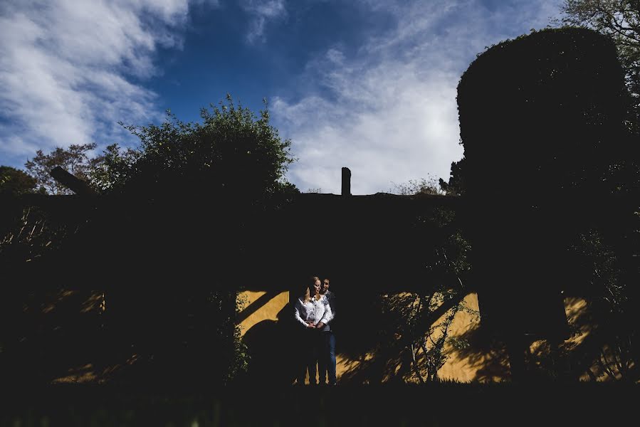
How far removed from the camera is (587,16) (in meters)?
13.4

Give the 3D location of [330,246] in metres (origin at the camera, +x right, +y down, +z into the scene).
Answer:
(0.30, 0.93, 8.04)

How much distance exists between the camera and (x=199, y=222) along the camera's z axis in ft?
22.0

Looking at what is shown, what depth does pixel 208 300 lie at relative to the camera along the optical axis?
627 cm

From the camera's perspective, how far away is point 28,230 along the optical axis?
6145 millimetres

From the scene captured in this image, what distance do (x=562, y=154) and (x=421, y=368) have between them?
6687 millimetres

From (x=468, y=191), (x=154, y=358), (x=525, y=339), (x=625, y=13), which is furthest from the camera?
(x=625, y=13)

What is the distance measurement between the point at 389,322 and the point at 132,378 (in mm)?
6180

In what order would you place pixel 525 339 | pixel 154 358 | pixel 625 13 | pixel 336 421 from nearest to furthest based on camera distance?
pixel 336 421, pixel 154 358, pixel 525 339, pixel 625 13

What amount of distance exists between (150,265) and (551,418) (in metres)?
7.40

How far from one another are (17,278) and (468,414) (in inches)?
339

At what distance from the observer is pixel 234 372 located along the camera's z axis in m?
5.99

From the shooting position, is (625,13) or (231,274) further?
(625,13)

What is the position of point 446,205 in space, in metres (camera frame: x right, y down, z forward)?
(3.46, -0.22, 7.80)

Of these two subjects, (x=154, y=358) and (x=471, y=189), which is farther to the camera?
(x=471, y=189)

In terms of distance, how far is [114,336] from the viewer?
22.0 ft

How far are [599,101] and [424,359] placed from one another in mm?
8325

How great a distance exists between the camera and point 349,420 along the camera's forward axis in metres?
1.67

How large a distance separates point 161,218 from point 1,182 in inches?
153

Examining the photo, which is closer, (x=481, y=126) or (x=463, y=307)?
(x=463, y=307)

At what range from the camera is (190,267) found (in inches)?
260

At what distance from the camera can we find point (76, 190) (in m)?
6.32

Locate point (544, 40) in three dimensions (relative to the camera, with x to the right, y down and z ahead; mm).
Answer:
(6631, -5089, 8414)
